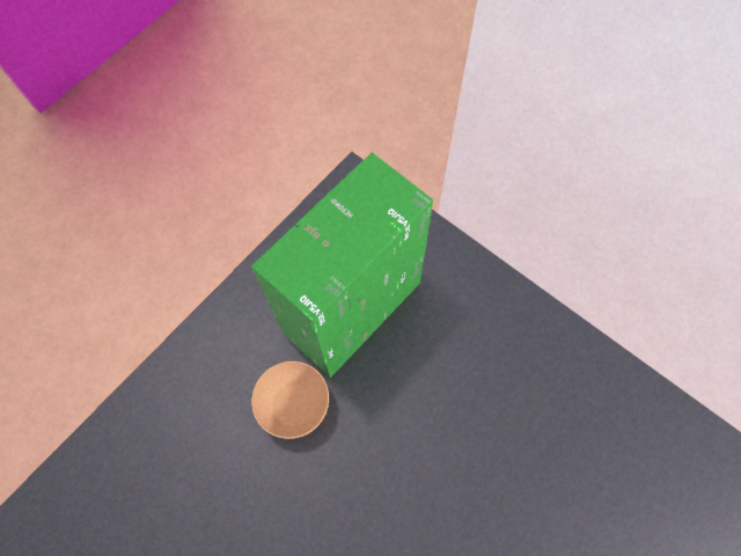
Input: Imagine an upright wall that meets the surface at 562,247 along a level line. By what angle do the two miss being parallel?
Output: 0 deg
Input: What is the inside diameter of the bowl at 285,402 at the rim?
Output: 4 inches
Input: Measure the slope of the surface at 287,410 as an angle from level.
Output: 0 deg
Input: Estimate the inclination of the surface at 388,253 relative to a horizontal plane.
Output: 89 deg
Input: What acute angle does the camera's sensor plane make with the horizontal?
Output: 22 deg
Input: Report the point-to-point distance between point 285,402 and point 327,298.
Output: 10 inches
